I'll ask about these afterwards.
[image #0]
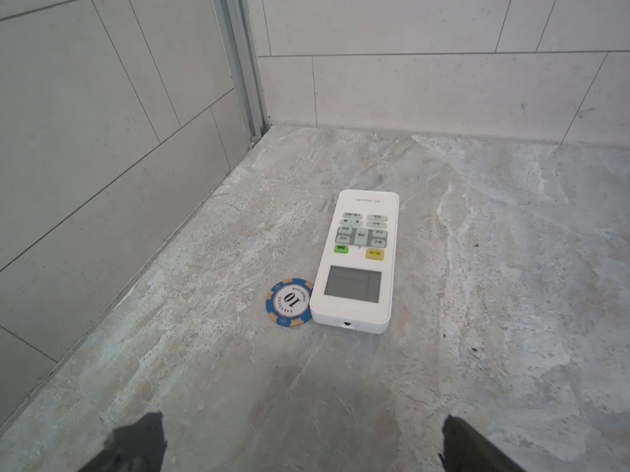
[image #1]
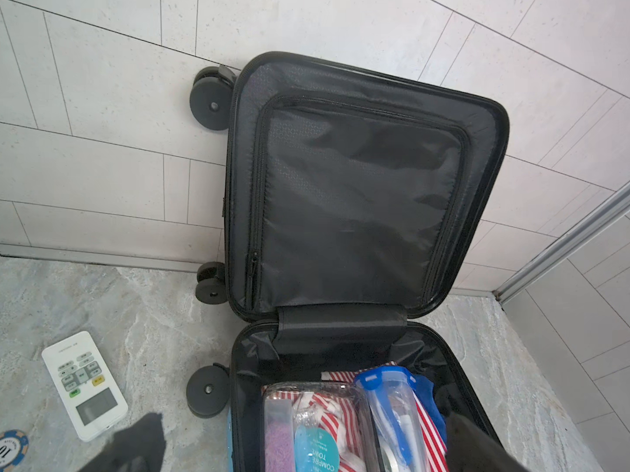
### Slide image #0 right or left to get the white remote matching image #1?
left

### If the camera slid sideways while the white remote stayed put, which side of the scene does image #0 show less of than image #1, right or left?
right

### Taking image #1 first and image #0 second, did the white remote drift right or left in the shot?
right

